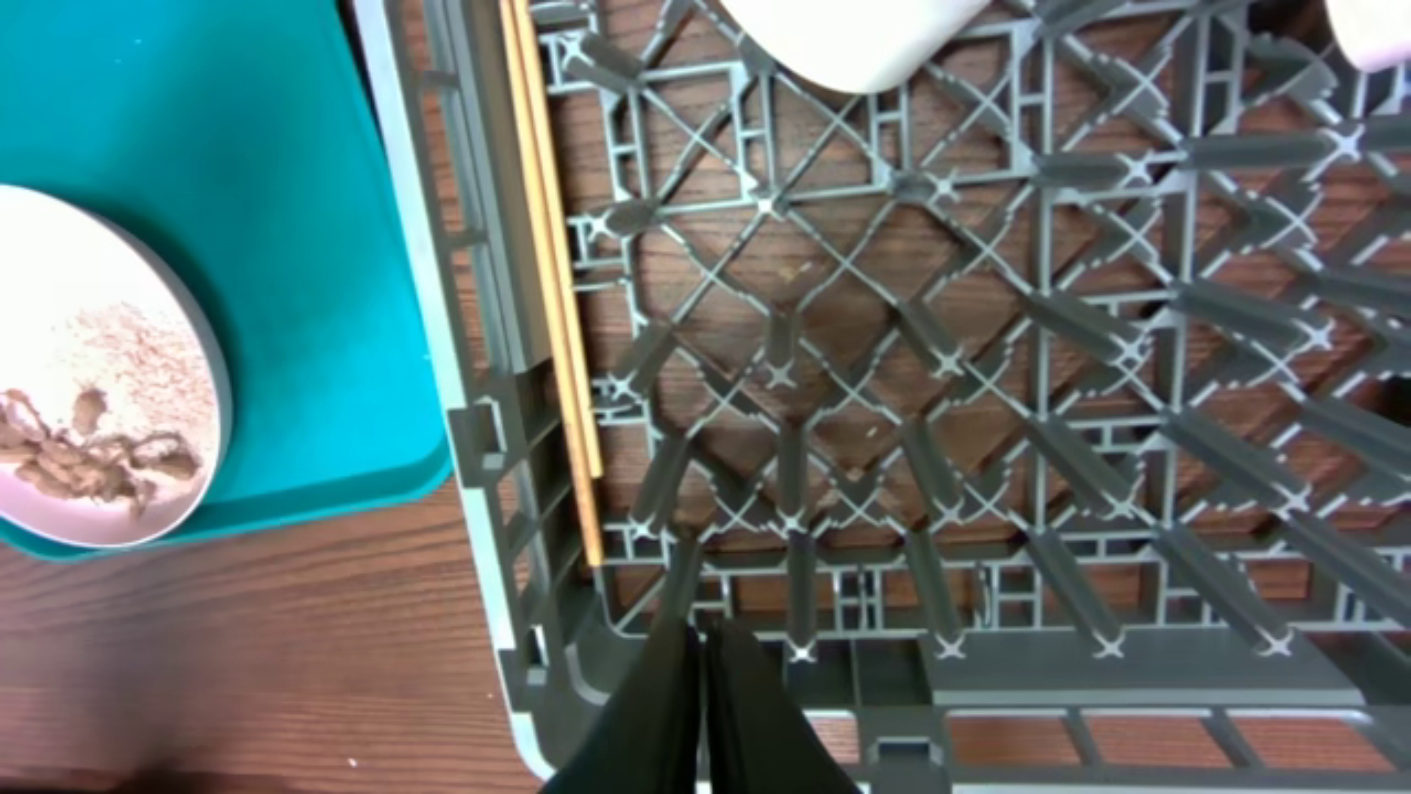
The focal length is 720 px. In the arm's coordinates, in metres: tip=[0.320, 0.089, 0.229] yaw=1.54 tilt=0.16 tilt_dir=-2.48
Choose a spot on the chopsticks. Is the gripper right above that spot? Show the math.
Chopsticks: pixel (552, 287)
Spot straight below the gripper: (757, 317)
Gap right in the image ≈ -0.084 m
Gap up in the image ≈ 0.013 m
Image right, in the arm's axes = (cos(yaw), sin(yaw)) = (cos(1.54), sin(1.54)) = (0.031, 1.000)
Image up, in the arm's axes = (-sin(yaw), cos(yaw)) = (-1.000, 0.031)
Move = gap right * image right + gap up * image up = -0.084 * (0.031, 1.000) + 0.013 * (-1.000, 0.031) = (-0.016, -0.084) m
Target = tip + move = (0.320, 0.089) + (-0.016, -0.084) = (0.304, 0.005) m
Length of the move = sqrt((-0.016)^2 + (-0.084)^2) = 0.086 m
Lined up (within 0.02 m)? 0.086 >= 0.02, so no
